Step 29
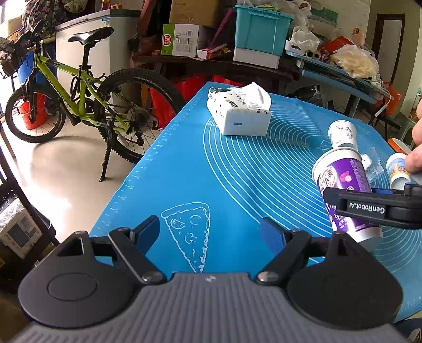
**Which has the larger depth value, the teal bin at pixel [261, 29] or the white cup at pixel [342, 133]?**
teal bin

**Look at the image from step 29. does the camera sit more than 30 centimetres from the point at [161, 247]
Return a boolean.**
false

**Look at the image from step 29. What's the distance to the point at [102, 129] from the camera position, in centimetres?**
84.6

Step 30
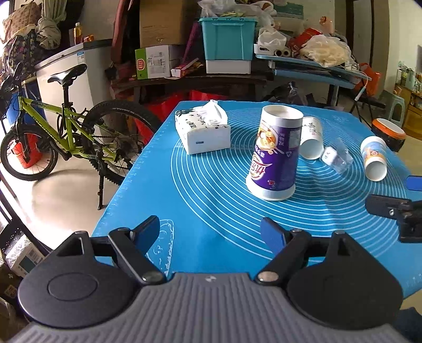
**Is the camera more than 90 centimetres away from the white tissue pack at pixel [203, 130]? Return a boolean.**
false

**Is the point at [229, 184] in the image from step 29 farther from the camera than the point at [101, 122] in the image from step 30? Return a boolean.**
false

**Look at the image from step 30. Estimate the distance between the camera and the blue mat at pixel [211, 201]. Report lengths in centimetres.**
29.6

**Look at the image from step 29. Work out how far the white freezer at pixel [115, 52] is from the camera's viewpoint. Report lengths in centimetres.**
104.7

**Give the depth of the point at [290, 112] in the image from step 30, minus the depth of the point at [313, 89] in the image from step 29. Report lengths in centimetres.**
-72.9

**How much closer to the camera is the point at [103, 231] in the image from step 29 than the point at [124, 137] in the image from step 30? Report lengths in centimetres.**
67.2

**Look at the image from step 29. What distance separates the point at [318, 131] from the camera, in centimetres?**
44.3

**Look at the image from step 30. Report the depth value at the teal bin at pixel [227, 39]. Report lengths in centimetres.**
96.7

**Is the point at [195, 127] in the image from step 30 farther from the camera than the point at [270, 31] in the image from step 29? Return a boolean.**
false

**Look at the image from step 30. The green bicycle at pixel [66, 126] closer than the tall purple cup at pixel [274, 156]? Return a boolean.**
false

